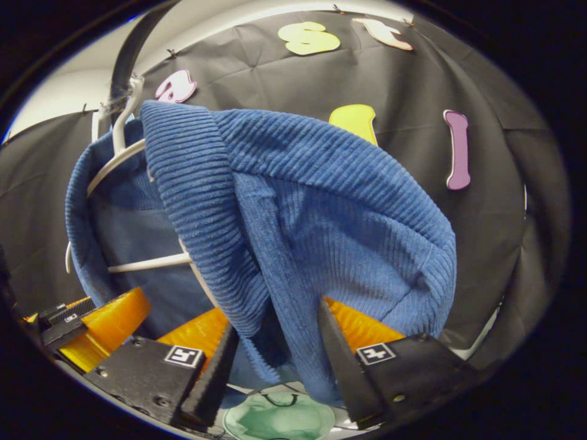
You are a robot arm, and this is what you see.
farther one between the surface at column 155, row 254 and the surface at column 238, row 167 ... The surface at column 155, row 254
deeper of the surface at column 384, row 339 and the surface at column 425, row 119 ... The surface at column 425, row 119
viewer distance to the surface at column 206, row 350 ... 2.6in
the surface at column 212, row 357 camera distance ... 2.4in
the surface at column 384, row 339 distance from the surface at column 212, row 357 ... 3.3in
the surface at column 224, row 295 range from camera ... 3.5in
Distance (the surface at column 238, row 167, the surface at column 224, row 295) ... 2.9in
